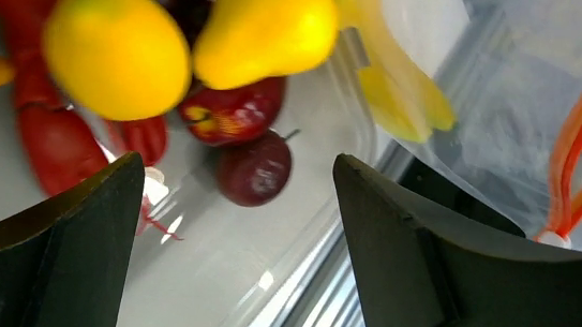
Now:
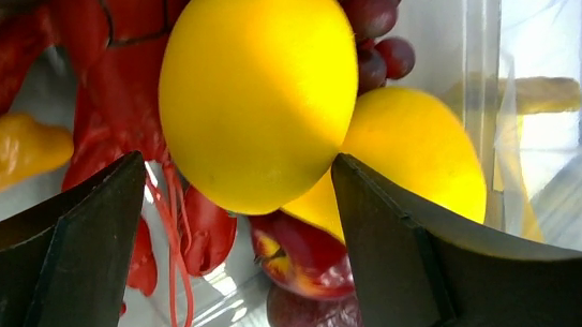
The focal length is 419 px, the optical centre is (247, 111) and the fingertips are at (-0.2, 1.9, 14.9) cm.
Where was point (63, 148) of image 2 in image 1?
[4, 67]
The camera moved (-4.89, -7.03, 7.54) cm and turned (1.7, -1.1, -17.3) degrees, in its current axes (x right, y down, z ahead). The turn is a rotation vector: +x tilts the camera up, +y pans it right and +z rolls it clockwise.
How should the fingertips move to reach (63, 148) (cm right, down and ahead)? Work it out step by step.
Match in image 1: (4, 67)
Lens distortion: small
Without the rotation = (4, 67) rotated by (-1.7, 1.1, 17.3) degrees = (37, 12)
Disparity in y = 12 - 148 = -136 px
Pixels from centre = 12 - 111 = -99 px
Depth = (focal length · move down - pixels from centre · move ahead) / disparity = (419 · (-7.03) - (-99) · 7.54) / (-136) = (-2945.57 - (-746.46)) / (-136) = -2199.11 / (-136) = 16.2 cm
Right of the camera = (x - centre x) · depth / focal length = (63 - 247) · 16.2 / 419 = -7.1 cm
Down from the camera = (y - centre y) · depth / focal length = (148 - 111) · 16.2 / 419 = 1.4 cm
From the fingertips = (right, down, depth) - fingertips = (-7.1, 1.4, 16.2) - (-0.2, 1.9, 14.9) = (-6.9, -0.5, 1.3) cm
If I closed now, would that point be between the fingertips? no
